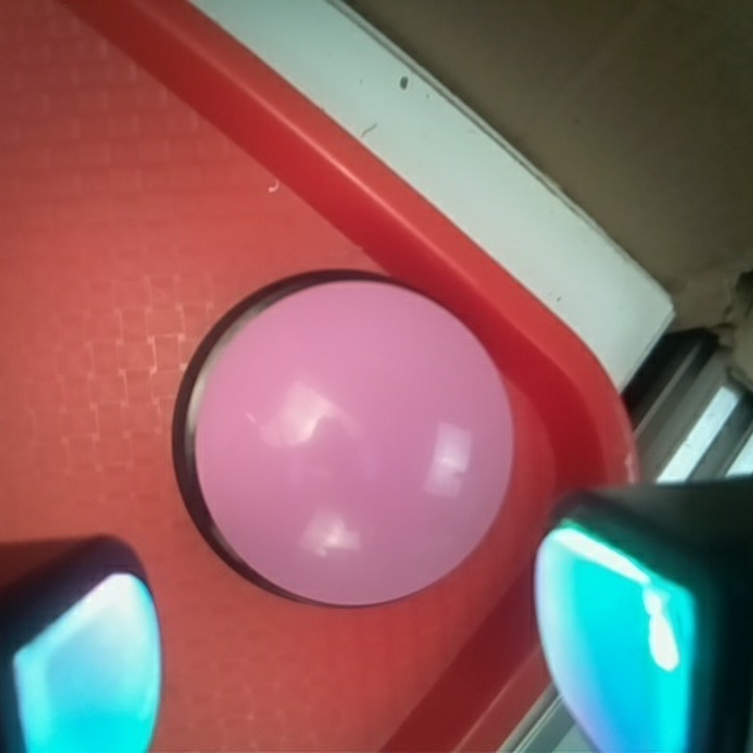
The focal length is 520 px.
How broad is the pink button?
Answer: Looks like 2.8 inches.
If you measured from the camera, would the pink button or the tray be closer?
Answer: Pretty sure it's the pink button.
